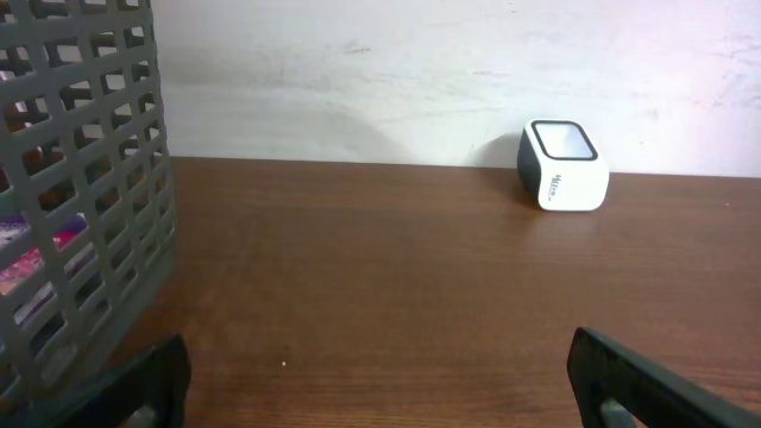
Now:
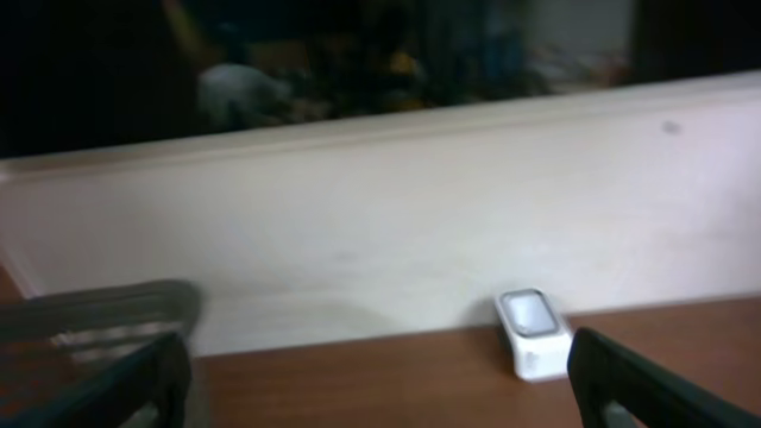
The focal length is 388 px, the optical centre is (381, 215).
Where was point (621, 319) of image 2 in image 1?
[657, 181]
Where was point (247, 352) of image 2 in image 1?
[226, 159]
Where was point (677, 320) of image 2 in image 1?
[722, 189]
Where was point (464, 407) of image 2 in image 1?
[471, 222]
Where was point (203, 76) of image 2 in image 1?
out of view
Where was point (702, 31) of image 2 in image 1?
out of view
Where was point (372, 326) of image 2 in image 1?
[373, 149]
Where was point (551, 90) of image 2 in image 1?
out of view
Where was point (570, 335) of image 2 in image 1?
[607, 164]
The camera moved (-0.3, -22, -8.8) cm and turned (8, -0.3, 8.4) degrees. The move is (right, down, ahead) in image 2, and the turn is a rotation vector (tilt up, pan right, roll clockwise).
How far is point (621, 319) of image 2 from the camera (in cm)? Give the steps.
In image 1: (657, 181)
Lens distortion: small
With the camera's turn undone = (657, 181) rotated by (-8, 0.3, -8.4) degrees = (653, 195)
Shift in y = 195 - 319 = -124 px
Pixels from centre = 195 - 215 = -20 px
Depth = (focal length * move down - pixels from centre * move ahead) / shift = (388 * (-22) - (-20) * (-8.8)) / (-124) = (-8536 - 176) / (-124) = -8712 / (-124) = 70.3 cm
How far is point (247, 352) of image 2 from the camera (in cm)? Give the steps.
In image 1: (226, 159)
Lens distortion: small
With the camera's turn undone = (226, 159) rotated by (-8, 0.3, -8.4) degrees = (227, 236)
Shift in y = 236 - 352 = -116 px
Pixels from centre = 236 - 215 = 21 px
Depth = (focal length * move down - pixels from centre * move ahead) / shift = (388 * (-22) - 21 * (-8.8)) / (-116) = (-8536 - (-184.8)) / (-116) = -8351.2 / (-116) = 72.0 cm
